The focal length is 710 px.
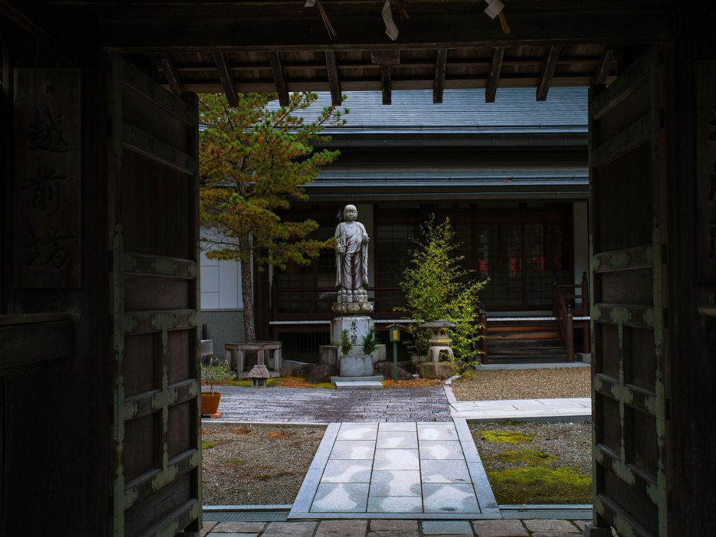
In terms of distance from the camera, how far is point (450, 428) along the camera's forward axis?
8793 millimetres

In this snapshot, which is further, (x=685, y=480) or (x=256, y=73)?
(x=256, y=73)

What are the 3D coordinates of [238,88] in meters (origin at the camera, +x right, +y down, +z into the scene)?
(-0.84, -1.27, 5.00)

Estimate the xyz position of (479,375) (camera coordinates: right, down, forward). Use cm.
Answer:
(246, 218, 1438)

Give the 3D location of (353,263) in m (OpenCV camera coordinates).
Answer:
(-0.10, -0.11, 14.80)

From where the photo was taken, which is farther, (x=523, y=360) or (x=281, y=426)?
(x=523, y=360)

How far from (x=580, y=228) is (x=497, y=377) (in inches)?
220

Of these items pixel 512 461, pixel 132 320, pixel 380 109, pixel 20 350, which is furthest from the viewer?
pixel 380 109

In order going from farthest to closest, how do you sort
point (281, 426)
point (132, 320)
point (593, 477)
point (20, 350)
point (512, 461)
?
point (281, 426), point (512, 461), point (593, 477), point (132, 320), point (20, 350)

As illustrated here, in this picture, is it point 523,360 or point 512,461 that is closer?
point 512,461

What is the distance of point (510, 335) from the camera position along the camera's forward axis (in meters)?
16.3

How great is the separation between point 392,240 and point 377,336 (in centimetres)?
271

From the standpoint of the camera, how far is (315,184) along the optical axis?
1639 cm

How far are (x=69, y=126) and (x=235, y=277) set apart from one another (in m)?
13.6

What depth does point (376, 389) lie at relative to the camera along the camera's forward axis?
42.9 ft

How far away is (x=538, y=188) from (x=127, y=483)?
549 inches

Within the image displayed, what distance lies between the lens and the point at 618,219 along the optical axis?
4420 mm

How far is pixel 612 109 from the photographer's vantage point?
4482mm

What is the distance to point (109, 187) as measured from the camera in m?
3.66

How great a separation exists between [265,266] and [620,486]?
42.4 ft

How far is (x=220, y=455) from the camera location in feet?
26.1

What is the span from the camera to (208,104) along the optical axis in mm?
12920

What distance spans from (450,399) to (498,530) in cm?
659
